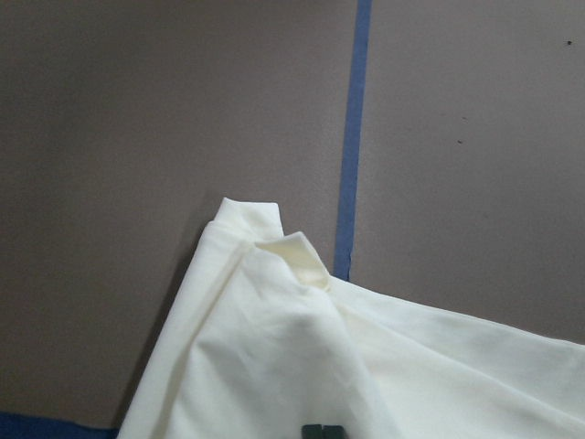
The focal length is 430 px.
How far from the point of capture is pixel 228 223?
0.651 feet

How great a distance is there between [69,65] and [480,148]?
0.790 feet

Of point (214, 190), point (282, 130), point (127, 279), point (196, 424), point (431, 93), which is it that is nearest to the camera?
point (196, 424)

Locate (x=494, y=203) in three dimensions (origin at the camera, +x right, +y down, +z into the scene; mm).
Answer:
(124, -11, 260)

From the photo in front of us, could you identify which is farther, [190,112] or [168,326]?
[190,112]

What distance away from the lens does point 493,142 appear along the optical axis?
280 millimetres

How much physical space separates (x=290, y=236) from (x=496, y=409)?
5.16 inches

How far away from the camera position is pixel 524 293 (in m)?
0.242

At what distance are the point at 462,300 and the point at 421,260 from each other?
0.031 metres

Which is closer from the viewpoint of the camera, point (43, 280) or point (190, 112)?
point (43, 280)

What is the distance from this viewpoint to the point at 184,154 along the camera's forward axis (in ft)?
0.684

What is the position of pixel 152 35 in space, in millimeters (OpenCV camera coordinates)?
(-75, -100, 227)

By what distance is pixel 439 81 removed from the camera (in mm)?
284

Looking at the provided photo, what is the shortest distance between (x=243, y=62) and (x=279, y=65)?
0.021 metres

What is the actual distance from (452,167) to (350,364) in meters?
0.149

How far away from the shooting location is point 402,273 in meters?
0.223

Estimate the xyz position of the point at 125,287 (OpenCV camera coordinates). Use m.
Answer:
(-0.070, 0.028, 0.179)

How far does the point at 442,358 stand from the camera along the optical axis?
0.206 meters

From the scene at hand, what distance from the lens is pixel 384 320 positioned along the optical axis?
0.206 meters

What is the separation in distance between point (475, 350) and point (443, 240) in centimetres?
6.0

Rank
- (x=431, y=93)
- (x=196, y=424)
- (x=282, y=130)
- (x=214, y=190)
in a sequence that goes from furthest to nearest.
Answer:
(x=431, y=93) → (x=282, y=130) → (x=214, y=190) → (x=196, y=424)

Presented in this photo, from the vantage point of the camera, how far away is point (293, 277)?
18.4 centimetres

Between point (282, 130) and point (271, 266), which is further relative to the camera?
point (282, 130)
